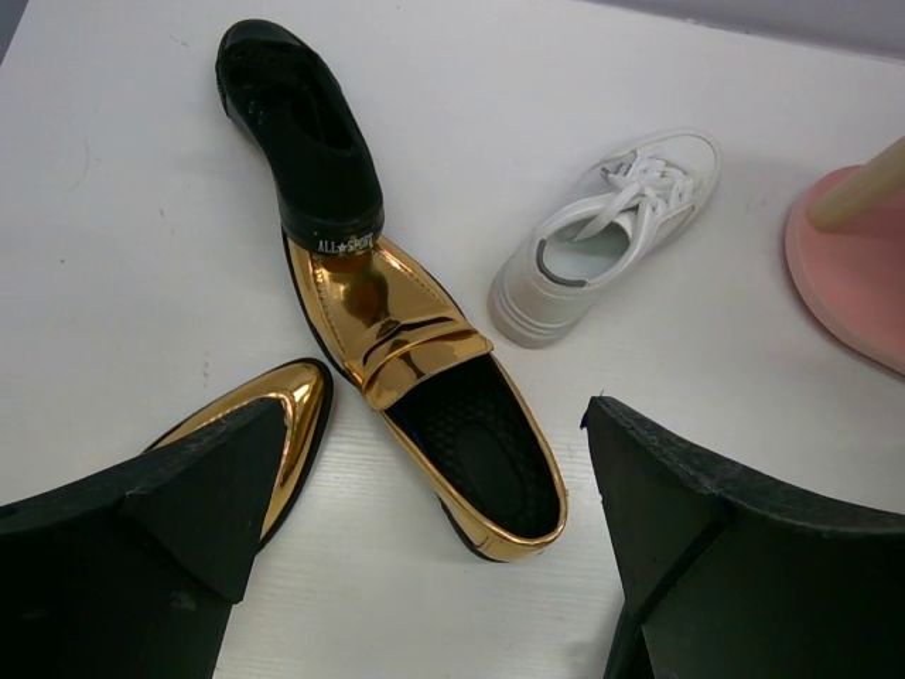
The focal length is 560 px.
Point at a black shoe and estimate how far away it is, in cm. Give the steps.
Position in the image: (280, 92)
Edges: (265, 154), (350, 112)
Size in pixels = √((350 - 265)² + (154 - 112)²) = 95 px
True size ≈ 6.0 cm
Depth = focal length × true size / size in pixels = 560 × 6.0 / 95 = 35.4 cm
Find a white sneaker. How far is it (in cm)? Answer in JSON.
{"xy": [645, 191], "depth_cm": 37.5}
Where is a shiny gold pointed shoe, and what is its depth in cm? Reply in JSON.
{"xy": [300, 382], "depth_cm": 34.4}
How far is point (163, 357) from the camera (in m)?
0.38
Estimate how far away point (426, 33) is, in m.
0.49
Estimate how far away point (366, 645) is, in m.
0.35
